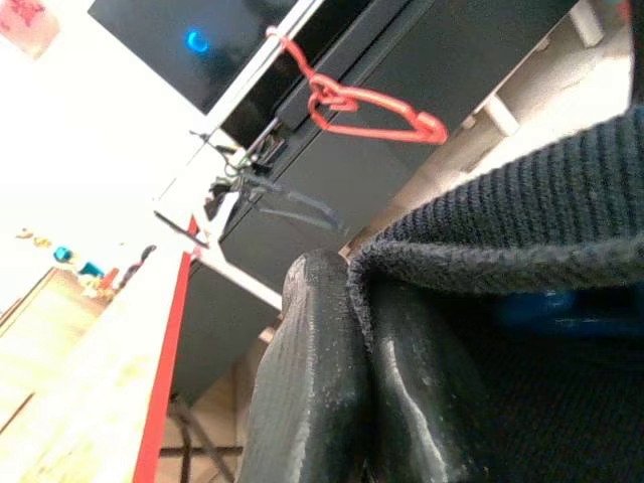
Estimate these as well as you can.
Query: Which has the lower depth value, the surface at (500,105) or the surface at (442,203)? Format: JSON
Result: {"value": "surface at (442,203)"}
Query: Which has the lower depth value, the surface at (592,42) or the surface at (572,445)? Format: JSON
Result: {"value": "surface at (572,445)"}
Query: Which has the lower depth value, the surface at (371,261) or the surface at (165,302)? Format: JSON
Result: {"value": "surface at (371,261)"}
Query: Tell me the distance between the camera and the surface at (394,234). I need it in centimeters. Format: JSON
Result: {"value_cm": 6.5}
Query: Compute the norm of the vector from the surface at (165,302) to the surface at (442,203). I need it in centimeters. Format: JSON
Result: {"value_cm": 67.6}
